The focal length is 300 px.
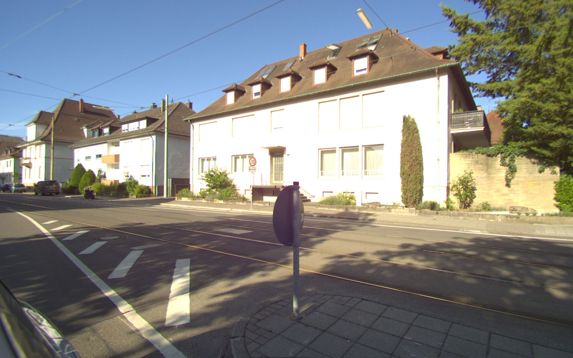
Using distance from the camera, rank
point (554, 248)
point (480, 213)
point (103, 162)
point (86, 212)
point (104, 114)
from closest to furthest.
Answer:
point (554, 248)
point (480, 213)
point (86, 212)
point (103, 162)
point (104, 114)

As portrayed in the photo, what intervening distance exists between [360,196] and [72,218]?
1450 centimetres

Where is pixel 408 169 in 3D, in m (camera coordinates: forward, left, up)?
(15.62, -6.64, 0.46)

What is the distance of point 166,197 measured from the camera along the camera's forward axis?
29.7 m

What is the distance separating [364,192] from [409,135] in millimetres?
4238

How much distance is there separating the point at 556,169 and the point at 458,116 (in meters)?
4.93

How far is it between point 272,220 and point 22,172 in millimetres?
70737

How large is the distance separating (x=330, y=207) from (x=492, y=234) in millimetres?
8701

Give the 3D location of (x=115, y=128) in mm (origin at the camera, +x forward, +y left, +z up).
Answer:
(42165, 23535, 6871)

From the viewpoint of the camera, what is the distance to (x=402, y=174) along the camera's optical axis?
15.9 m

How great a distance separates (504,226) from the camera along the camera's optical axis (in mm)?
11424

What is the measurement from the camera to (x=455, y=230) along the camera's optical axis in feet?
33.9

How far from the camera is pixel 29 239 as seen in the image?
7347 millimetres

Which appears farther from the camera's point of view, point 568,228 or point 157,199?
point 157,199

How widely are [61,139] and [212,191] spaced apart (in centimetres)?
4189

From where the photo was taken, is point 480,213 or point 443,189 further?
point 443,189

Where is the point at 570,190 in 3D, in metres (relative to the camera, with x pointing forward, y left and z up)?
(13.19, -12.78, -0.55)

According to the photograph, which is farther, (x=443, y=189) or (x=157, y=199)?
(x=157, y=199)

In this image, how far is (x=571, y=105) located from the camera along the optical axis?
12407 mm

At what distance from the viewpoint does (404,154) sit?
52.1ft

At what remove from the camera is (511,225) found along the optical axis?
11533 mm

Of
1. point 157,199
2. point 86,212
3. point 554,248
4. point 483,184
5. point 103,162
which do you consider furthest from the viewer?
point 103,162

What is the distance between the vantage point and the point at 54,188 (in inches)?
1552
